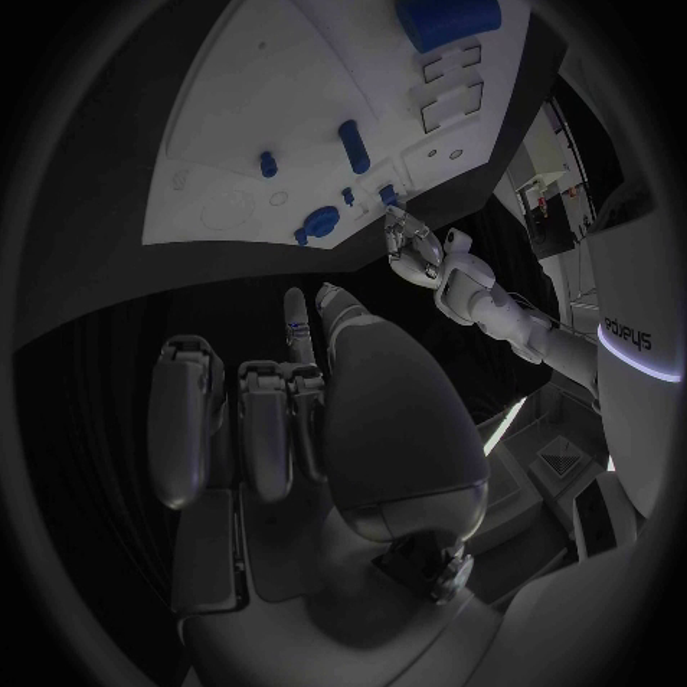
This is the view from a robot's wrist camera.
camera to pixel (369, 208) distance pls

That's 32.7 cm.

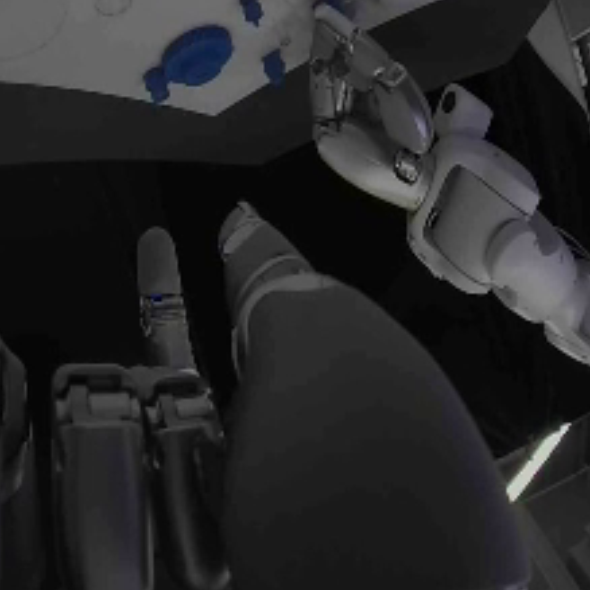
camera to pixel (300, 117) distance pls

That's 62.4 cm.

